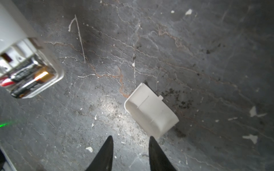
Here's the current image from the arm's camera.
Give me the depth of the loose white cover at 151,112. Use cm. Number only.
11.8
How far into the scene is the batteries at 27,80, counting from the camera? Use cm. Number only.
8.6
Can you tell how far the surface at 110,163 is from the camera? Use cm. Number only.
8.2
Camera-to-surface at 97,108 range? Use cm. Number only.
14.4
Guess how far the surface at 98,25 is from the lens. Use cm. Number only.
13.5
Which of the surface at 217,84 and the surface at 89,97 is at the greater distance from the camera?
surface at 89,97
